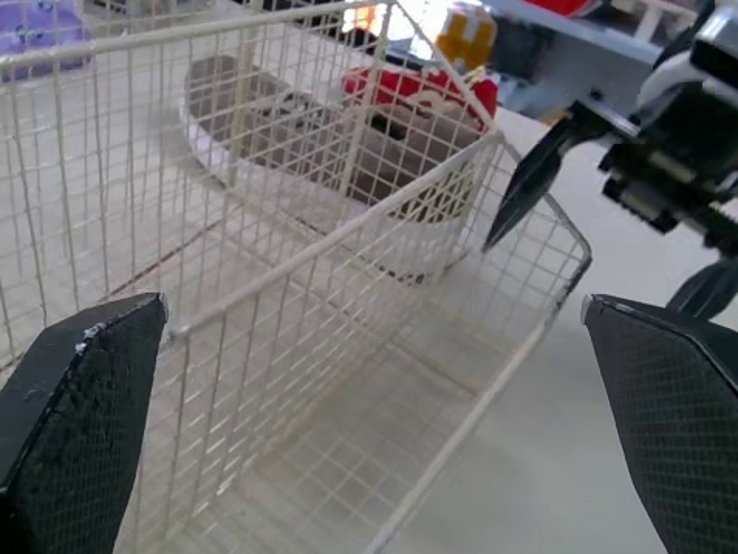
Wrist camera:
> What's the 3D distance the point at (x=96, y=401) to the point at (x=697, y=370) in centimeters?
7.1 centimeters.
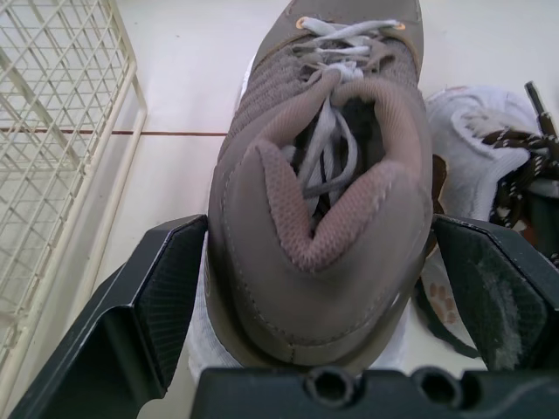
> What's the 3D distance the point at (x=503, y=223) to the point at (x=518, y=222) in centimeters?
0.7 centimeters.
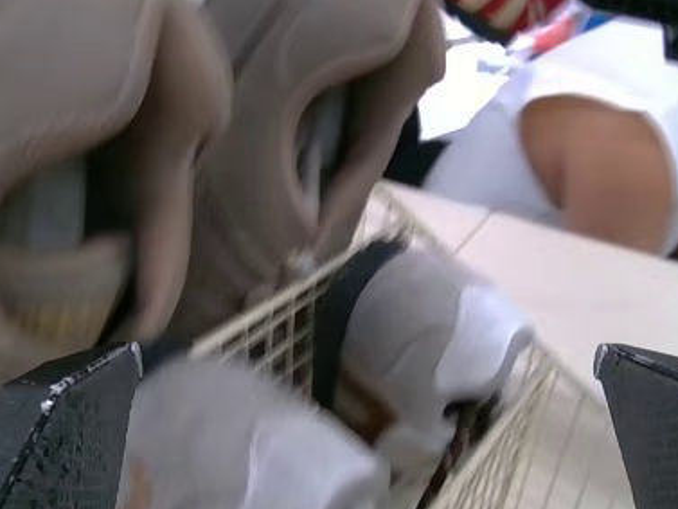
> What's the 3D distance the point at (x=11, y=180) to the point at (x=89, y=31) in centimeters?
3.0 centimeters.
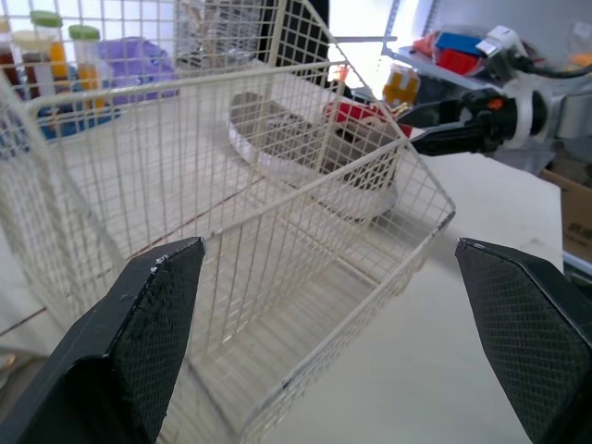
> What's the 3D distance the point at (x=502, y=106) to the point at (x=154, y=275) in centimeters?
39.2 centimeters.
